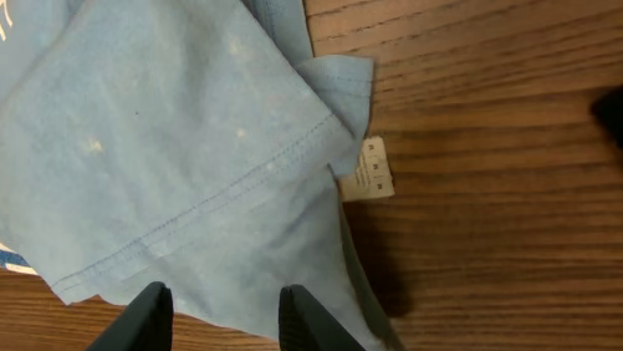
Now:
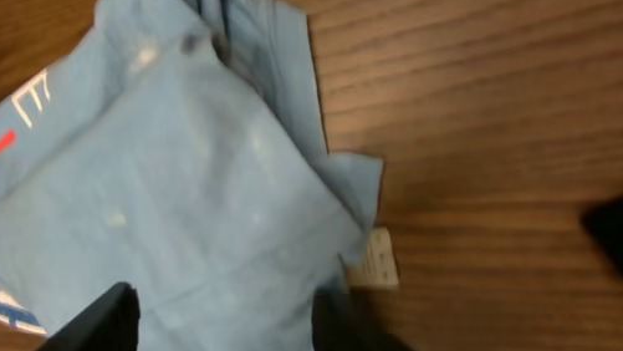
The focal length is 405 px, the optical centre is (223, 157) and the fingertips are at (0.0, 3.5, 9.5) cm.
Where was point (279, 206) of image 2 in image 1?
[262, 116]
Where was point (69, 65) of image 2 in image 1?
out of view
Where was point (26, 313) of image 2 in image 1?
[14, 255]
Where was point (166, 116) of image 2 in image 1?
[132, 22]
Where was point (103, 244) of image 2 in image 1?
[82, 174]
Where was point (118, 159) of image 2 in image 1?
[87, 78]
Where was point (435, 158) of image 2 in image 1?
[432, 55]
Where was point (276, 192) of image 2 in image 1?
[259, 100]
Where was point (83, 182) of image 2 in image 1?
[53, 107]
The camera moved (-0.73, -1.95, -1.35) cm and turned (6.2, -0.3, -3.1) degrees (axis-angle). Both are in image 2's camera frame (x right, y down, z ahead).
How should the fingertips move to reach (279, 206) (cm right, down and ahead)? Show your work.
Match in image 1: (262, 116)
Lens distortion: small
Without the rotation = (262, 116) rotated by (-6.2, 0.3, 3.1) degrees = (265, 162)
Shift in y = 162 - 206 = -44 px
Pixels from centre = 162 - 157 = 5 px
Depth = (focal length * move down - pixels from centre * move ahead) / shift = (405 * (-1.95) - 5 * (-1.35)) / (-44) = (-789.75 - (-6.75)) / (-44) = -783 / (-44) = 17.8 cm
Right of the camera = (x - centre x) * depth / focal length = (279 - 223) * 17.8 / 405 = 2.5 cm
Down from the camera = (y - centre y) * depth / focal length = (206 - 157) * 17.8 / 405 = 2.2 cm
From the fingertips = (right, down, depth) - fingertips = (2.5, 2.2, 17.8) - (0.0, 3.5, 9.5) = (2.5, -1.3, 8.3) cm
Would closing now pinch that exact spot? no
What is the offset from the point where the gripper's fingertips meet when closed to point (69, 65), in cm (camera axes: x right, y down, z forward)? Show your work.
Match in image 1: out of view, so can't triangulate
Depth ~ 23.1 cm
Right of the camera = (x - centre x) * depth / focal length = (69 - 223) * 23.1 / 405 = -8.8 cm
Down from the camera = (y - centre y) * depth / focal length = (65 - 157) * 23.1 / 405 = -5.2 cm
From the fingertips = (right, down, depth) - fingertips = (-8.8, -5.2, 23.1) - (0.0, 3.5, 9.5) = (-8.8, -8.7, 13.6) cm
Would closing now pinch that exact spot? no
